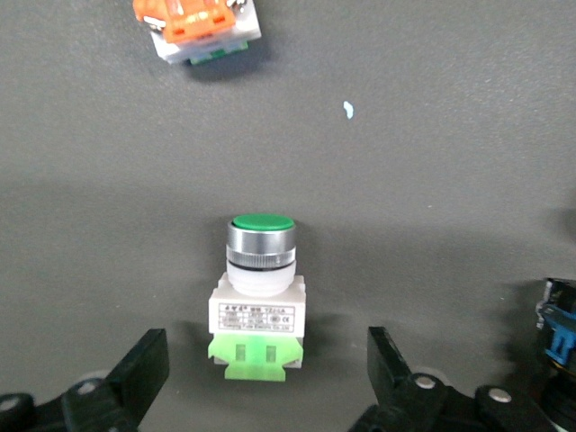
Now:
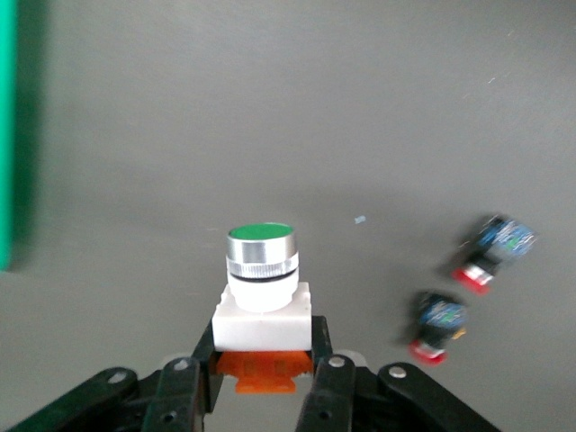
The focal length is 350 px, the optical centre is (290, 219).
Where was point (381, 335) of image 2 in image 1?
hidden
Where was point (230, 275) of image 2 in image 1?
moved
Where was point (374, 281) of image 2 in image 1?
[404, 267]
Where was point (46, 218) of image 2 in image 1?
out of view
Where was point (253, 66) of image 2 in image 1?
out of view
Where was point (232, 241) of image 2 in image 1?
moved
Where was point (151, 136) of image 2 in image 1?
out of view
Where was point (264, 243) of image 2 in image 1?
moved
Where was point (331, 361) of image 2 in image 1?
on the gripper
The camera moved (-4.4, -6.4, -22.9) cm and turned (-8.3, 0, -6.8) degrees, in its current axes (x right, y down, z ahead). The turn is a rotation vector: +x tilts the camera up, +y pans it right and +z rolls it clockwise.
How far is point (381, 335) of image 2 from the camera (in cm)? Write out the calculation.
Match in image 1: hidden, so can't triangulate
Depth ≈ 41.3 cm
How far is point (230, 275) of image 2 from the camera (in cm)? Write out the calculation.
Match in image 1: it moved, so can't triangulate
Depth ≈ 13.3 cm
